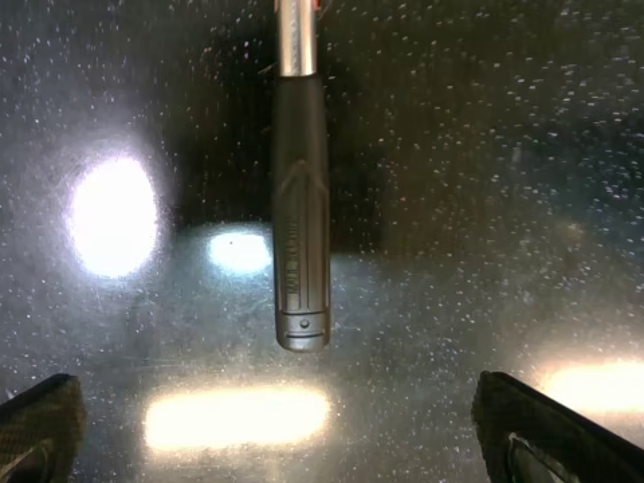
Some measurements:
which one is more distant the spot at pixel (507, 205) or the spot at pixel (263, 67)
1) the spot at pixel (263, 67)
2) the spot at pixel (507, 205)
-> 2
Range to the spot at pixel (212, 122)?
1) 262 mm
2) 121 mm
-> 2
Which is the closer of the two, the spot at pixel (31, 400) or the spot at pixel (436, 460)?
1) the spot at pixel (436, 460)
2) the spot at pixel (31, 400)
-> 2
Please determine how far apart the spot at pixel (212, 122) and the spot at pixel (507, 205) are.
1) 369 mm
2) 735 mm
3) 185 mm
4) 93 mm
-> 4
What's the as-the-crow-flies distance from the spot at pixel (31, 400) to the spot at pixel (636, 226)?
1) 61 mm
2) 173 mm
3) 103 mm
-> 2
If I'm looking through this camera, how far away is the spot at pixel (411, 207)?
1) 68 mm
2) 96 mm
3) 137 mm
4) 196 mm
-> 3
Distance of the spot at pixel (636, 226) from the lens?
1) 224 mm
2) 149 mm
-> 2
